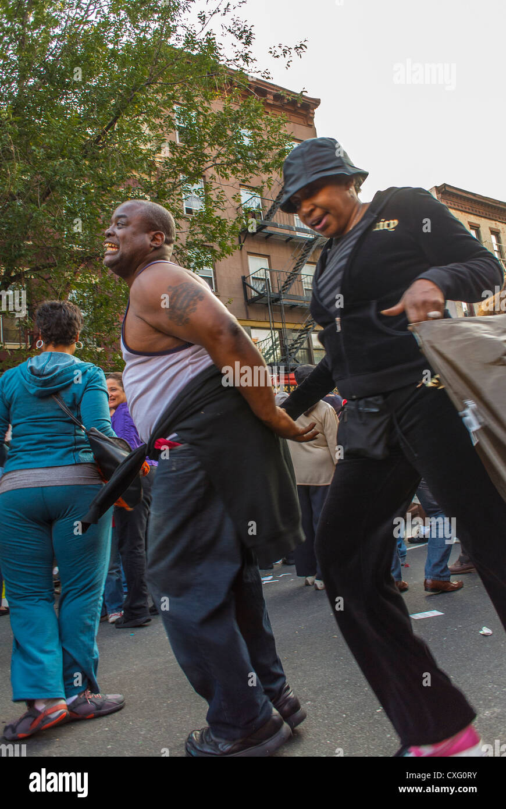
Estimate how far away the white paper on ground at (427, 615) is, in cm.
438.7
